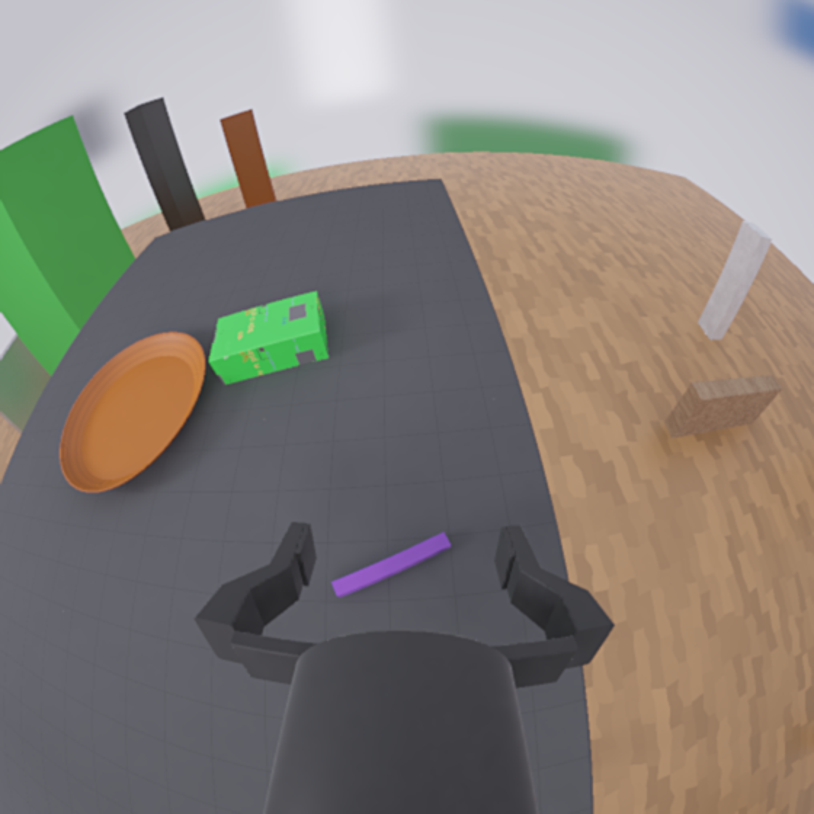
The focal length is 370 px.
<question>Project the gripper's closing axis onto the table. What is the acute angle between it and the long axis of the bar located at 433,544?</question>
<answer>Around 26°.</answer>
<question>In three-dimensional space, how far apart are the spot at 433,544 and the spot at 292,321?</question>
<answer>Around 18.9 centimeters.</answer>
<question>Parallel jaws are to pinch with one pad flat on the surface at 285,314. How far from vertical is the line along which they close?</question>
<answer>Around 0°.</answer>
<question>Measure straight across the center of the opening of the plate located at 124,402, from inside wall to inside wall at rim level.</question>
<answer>Around 16.9 centimeters.</answer>
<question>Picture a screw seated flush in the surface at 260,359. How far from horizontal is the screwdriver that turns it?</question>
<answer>Around 0°.</answer>
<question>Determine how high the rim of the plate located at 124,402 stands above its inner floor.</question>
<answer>Around 1.4 centimeters.</answer>
